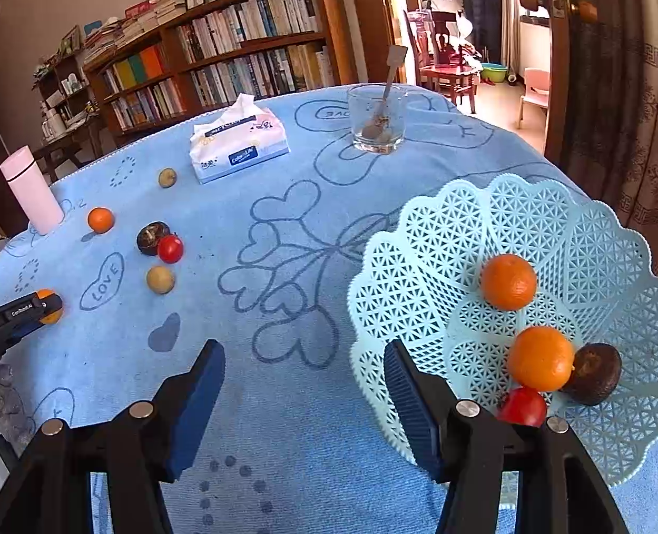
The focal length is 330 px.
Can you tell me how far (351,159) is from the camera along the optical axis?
1.191 feet

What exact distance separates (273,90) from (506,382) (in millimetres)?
1436

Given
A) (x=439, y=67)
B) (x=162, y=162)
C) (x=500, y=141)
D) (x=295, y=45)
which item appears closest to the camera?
(x=500, y=141)

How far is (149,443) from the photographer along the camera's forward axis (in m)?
0.062

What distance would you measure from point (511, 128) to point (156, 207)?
2.679 metres

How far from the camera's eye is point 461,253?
0.223 m

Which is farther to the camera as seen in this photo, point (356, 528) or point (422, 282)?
point (422, 282)

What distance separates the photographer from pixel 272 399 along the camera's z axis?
187 millimetres

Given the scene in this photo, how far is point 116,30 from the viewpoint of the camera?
1112mm

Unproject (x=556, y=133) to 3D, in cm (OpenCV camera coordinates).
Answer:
(51.0, -28.8, 54.1)

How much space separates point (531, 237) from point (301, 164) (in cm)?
26.8

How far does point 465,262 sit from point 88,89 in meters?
2.766

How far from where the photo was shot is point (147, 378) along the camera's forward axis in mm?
206

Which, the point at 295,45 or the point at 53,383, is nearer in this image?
the point at 53,383

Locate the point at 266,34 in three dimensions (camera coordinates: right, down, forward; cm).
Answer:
(-23.8, -96.4, 107.4)

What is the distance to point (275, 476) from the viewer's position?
0.499 feet

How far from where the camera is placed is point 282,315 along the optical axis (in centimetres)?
23.1
